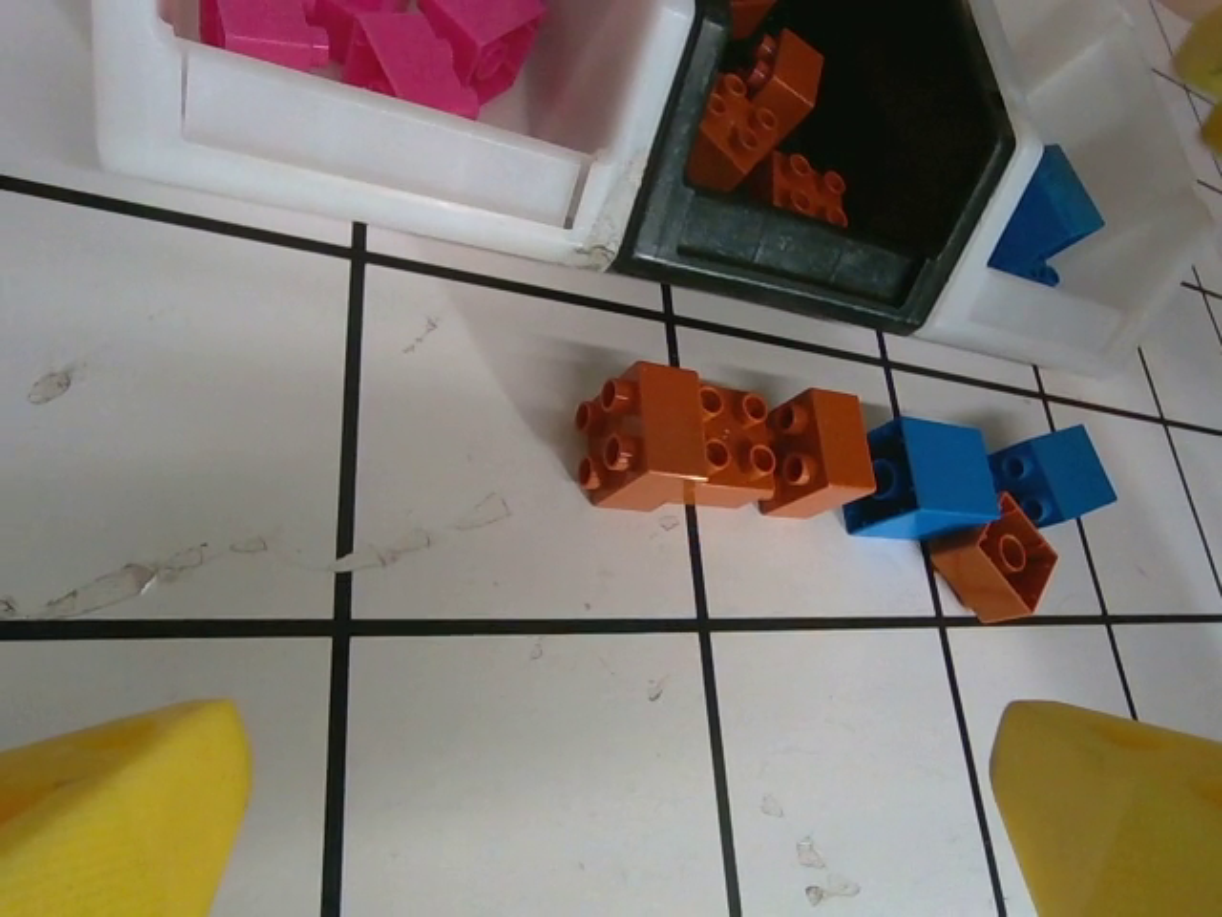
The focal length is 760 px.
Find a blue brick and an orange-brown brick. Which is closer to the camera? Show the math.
Blue brick: pixel (1054, 476), depth ≈ 26.9 cm
Orange-brown brick: pixel (642, 425), depth ≈ 19.3 cm
Compare the depths: 19.3 < 26.9
Answer: orange-brown brick
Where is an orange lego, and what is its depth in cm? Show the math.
Pixel: (821, 444)
Edge pixels: (818, 390), (818, 512)
Apparent span = 512 - 390 = 122 px
True span ≈ 3.8 cm
Distance from the camera = focal length * true span / apparent span = 760 * 3.8 / 122 = 23.7 cm
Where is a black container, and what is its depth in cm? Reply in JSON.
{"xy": [909, 123], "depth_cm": 26.2}
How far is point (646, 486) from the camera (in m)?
0.198
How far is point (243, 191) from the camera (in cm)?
16.8
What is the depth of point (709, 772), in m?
0.203
